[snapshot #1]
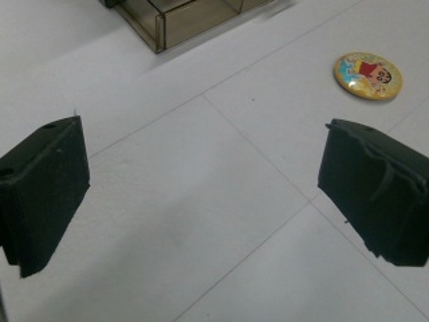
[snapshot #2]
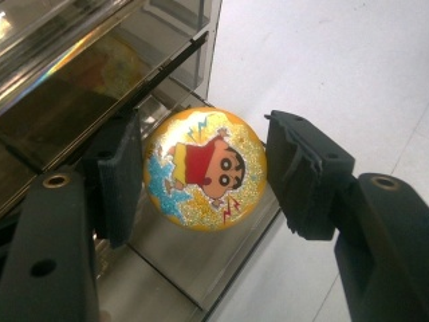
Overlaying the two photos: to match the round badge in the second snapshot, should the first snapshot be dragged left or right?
left
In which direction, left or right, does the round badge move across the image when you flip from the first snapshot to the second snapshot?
left
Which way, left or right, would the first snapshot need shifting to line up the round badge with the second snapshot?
left
